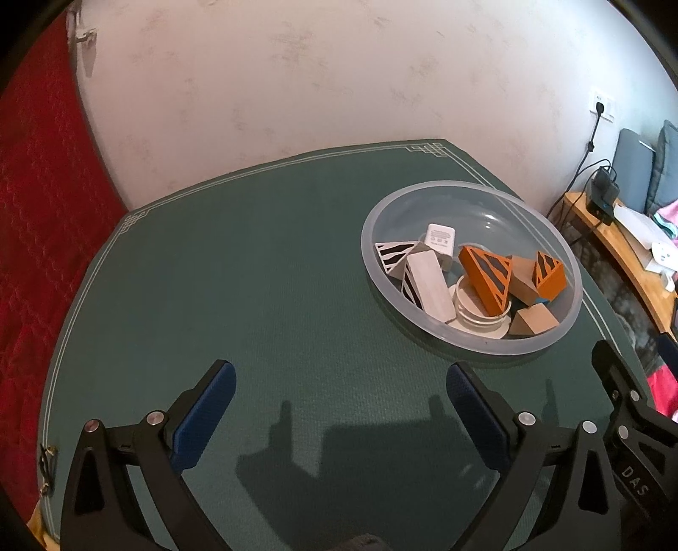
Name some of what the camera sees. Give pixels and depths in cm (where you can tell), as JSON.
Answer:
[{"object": "clear plastic bowl", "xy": [466, 346]}, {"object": "green table", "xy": [237, 263], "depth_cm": 28.0}, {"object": "white block", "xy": [428, 284], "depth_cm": 18.9}, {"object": "white lid", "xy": [479, 318], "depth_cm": 17.3}, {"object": "white charger", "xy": [441, 240], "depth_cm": 23.0}]

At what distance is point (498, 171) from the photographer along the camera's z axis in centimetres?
52.9

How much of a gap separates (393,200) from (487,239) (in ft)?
0.38

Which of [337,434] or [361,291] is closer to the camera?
[337,434]

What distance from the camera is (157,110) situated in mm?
356

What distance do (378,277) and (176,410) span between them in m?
0.16

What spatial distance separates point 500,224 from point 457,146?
0.34 m

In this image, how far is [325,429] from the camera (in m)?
0.16

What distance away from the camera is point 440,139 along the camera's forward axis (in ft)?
1.53

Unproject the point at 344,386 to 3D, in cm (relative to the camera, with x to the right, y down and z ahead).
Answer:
(0.4, 7.2, 18.0)

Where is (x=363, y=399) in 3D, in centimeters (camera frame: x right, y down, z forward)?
(1.7, 7.8, 17.2)

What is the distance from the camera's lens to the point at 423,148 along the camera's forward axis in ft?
1.44

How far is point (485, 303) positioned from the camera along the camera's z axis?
176mm

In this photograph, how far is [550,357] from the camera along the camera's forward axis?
162 mm

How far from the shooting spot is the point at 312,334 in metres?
0.21

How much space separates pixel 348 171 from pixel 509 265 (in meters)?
0.31

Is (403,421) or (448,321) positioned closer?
(403,421)

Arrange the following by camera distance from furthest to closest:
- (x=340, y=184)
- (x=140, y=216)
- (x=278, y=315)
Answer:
1. (x=140, y=216)
2. (x=340, y=184)
3. (x=278, y=315)
